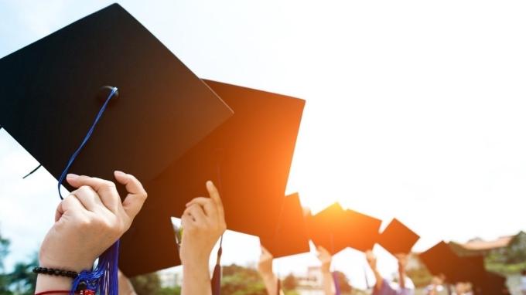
[request] Camera-to-bracelet at [56, 272] range?
a) 51.3 centimeters
b) 103.3 centimeters
c) 207.9 centimeters
[reply] a) 51.3 centimeters
